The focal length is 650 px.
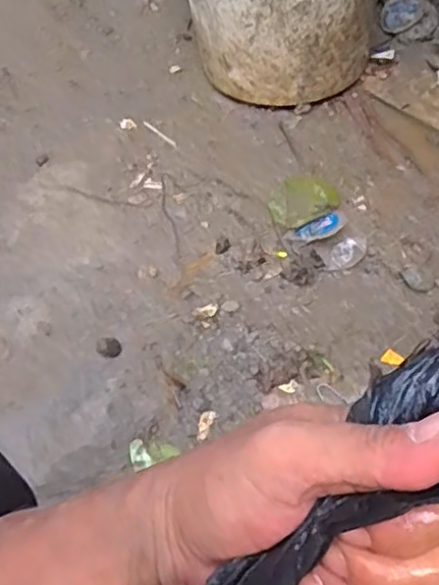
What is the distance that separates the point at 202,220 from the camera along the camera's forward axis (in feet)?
2.826

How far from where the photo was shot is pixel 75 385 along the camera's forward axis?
0.737 meters

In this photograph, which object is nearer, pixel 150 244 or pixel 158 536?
pixel 158 536

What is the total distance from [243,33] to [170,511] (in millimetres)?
746

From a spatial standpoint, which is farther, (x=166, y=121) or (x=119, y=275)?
(x=166, y=121)

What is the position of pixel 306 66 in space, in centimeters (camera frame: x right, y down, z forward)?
(12.1, -31.5, 88.7)

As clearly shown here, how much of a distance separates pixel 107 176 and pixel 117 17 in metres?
0.384

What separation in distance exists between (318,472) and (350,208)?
66.9 cm

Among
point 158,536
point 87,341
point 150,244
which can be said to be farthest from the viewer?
point 150,244

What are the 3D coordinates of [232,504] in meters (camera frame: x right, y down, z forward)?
(0.005, 0.071, 0.226)

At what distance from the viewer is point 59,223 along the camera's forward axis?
2.917 feet

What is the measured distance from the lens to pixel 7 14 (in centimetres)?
116.5

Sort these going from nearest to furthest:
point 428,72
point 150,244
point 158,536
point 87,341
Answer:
point 158,536, point 87,341, point 150,244, point 428,72

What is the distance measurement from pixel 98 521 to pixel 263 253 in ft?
1.918

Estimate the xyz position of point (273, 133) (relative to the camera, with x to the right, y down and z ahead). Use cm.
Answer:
(7.9, -23.4, 94.1)

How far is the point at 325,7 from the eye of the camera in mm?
821

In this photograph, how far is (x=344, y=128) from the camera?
938 millimetres

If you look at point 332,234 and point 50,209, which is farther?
point 50,209

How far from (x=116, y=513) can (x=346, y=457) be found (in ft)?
0.330

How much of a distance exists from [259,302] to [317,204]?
0.164 m

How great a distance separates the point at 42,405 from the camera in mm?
727

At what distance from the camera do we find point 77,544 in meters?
0.260

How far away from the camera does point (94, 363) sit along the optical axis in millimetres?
752
